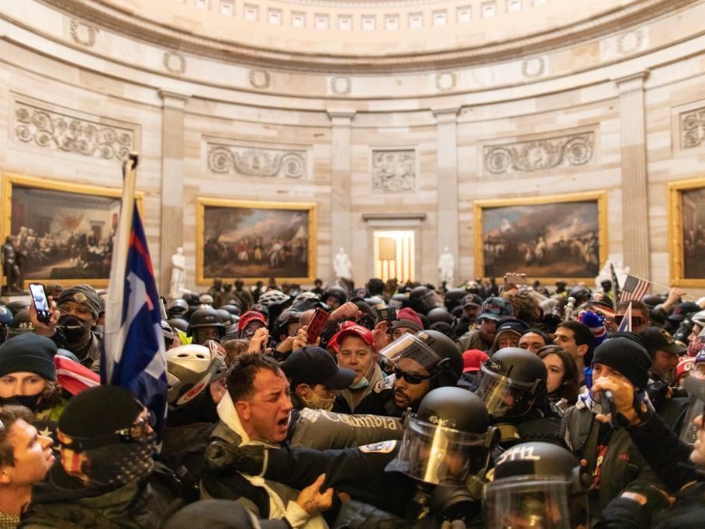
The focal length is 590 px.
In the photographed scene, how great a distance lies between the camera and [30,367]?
342 centimetres

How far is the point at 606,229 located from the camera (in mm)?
20676

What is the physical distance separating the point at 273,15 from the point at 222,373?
23434 mm

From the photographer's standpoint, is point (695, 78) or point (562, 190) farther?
point (562, 190)

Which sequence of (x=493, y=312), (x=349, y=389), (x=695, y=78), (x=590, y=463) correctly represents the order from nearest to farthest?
(x=590, y=463)
(x=349, y=389)
(x=493, y=312)
(x=695, y=78)

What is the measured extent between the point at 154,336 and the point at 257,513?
959 mm

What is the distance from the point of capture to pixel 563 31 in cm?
2137

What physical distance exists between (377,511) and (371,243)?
2196 cm

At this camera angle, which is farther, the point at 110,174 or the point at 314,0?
the point at 314,0

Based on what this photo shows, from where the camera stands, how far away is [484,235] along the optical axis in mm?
23268

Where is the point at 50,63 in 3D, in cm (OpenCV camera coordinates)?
(-942, -624, 1830)

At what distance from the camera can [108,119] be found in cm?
2001

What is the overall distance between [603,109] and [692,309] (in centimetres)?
1431

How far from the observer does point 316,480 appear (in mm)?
2701

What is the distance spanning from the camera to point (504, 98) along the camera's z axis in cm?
2300

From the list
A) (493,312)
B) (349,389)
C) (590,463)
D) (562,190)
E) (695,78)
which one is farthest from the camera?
(562,190)

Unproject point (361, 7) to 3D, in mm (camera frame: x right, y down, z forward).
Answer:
(357, -10906, 25167)

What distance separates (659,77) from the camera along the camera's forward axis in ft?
63.6

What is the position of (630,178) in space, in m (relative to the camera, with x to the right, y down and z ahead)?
(9.31, -2.88, 20.08)

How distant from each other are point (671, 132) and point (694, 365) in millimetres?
17332

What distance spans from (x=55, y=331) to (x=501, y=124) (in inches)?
812

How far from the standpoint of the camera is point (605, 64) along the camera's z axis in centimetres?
2075

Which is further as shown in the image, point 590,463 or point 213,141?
point 213,141
